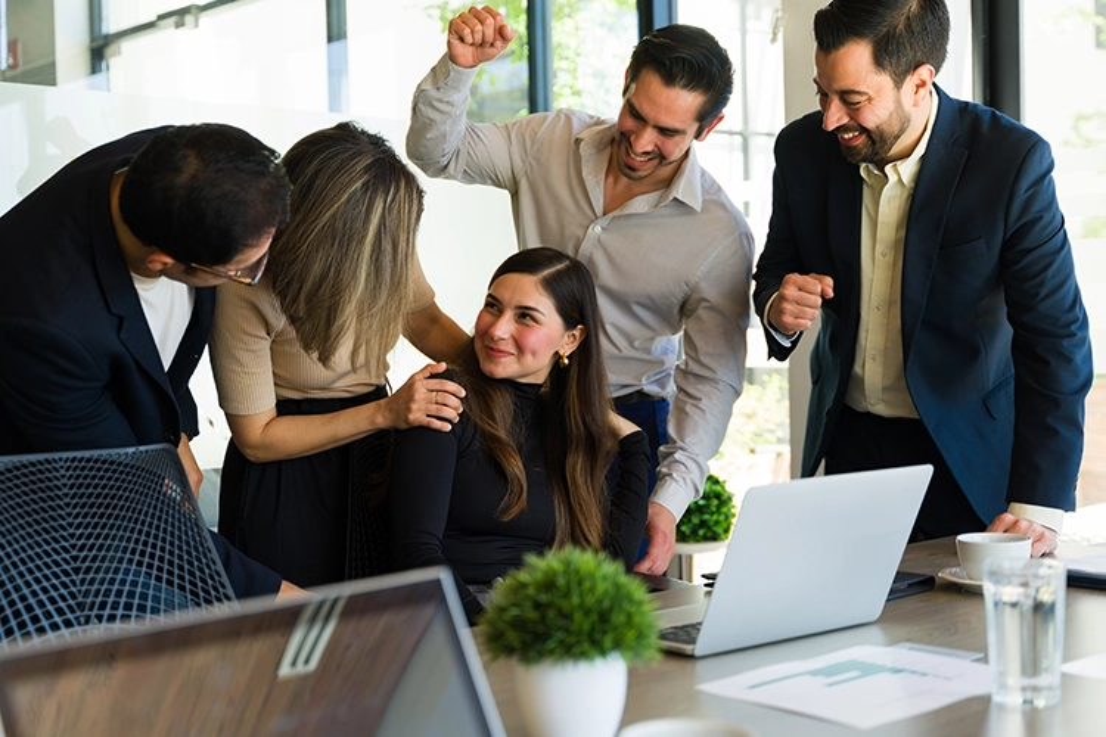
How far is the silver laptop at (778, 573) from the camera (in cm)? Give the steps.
Endpoints: (661, 647), (930, 466)
Actual span ≈ 37.9 cm
Apparent span = √((930 - 661)² + (647 - 466)²) = 324 px
Focal length ≈ 1220 px
Distance from the camera = focal length · actual span / apparent span = 1220 · 37.9 / 324 = 142.7 cm
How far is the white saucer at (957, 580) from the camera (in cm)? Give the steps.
Endpoints: (938, 571), (982, 590)
Actual span ≈ 6.8 cm
Apparent span = √((982 - 938)² + (590 - 571)²) = 48 px
Distance from the camera = focal length · actual span / apparent span = 1220 · 6.8 / 48 = 172.8 cm
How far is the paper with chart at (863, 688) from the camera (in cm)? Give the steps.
Endpoints: (699, 688), (991, 686)
Actual span ≈ 30.3 cm
Apparent span = √((991 - 699)² + (688 - 686)²) = 292 px
Distance from the camera = focal length · actual span / apparent span = 1220 · 30.3 / 292 = 126.6 cm
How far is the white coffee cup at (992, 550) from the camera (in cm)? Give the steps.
Endpoints: (957, 557), (1031, 552)
Actual span ≈ 10.2 cm
Apparent span = √((1031 - 957)² + (557 - 552)²) = 74 px
Distance from the camera = focal length · actual span / apparent span = 1220 · 10.2 / 74 = 168.2 cm
